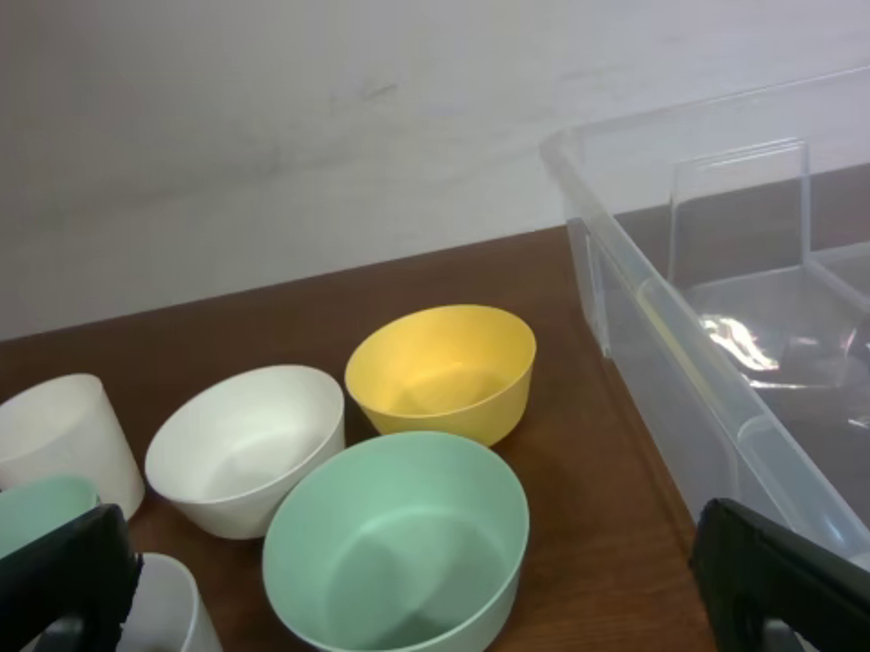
Prompt: How far should I advance the hand so its fingertips are level with the container at 783,207? In cm, please. Leave out the unit.
Response: 35.8

Prompt: Please estimate the fingertips' distance from the round white cup at 247,437. In cm, please. Leave out the unit.
Response: 32.1

Prompt: is the gripper right of the container at 783,207
Response: No.

